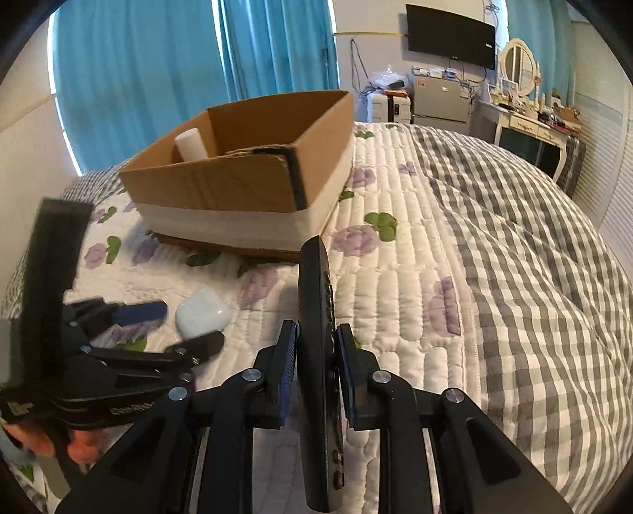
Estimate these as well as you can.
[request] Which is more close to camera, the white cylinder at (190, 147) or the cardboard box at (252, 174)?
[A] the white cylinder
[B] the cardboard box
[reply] B
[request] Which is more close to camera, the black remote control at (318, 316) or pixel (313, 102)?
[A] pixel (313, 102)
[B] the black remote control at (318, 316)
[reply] B
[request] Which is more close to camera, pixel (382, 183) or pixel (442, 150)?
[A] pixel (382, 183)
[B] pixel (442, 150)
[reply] A
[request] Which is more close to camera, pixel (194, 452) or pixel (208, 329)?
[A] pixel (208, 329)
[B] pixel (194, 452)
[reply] B
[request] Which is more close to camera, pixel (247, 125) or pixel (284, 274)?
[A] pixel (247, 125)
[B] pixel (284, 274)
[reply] B
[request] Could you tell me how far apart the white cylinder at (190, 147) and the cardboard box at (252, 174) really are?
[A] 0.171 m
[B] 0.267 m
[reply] A
